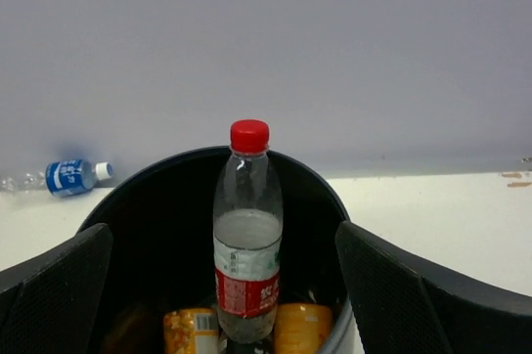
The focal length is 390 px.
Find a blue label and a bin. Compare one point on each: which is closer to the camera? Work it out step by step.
Blue label: at (64, 176), depth: about 70.5 cm
Bin: at (156, 215), depth: about 37.7 cm
Compare the depths: 37.7 < 70.5
Answer: bin
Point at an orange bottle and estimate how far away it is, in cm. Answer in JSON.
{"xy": [192, 329], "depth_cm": 40.6}
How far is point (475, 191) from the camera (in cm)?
57.1
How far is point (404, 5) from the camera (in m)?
0.466
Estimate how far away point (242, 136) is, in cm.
30.4
